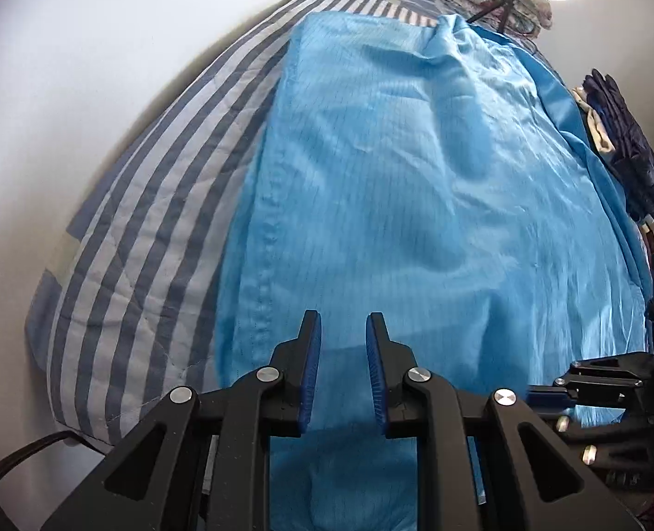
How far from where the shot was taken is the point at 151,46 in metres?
0.142

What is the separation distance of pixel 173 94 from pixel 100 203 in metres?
0.124

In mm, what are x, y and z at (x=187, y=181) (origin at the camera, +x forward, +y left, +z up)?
(167, 93, 55)

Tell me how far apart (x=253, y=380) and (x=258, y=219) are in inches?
4.35

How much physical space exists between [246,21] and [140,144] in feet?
0.747

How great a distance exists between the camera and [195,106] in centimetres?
18.7

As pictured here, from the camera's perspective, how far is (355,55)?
254 mm

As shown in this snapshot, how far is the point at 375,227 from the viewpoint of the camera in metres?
0.181

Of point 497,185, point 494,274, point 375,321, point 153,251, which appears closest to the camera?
point 375,321

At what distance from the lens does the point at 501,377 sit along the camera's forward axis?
0.143 meters

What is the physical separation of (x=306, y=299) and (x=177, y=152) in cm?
13.7

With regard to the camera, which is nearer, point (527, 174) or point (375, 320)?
point (375, 320)

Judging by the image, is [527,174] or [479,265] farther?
[527,174]

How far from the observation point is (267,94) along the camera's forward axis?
208 mm

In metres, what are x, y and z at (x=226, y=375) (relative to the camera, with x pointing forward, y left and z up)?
(0.132, 0.051, -0.056)

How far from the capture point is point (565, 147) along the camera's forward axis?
0.350 metres

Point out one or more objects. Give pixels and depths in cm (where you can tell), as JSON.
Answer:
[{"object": "white wall", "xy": [86, 72]}, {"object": "big blue garment", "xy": [410, 197], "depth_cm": 19.5}, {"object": "dark blue jacket", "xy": [626, 141]}, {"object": "striped bedcover", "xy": [146, 243], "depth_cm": 14.8}]

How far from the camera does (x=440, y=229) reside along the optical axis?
7.54 inches
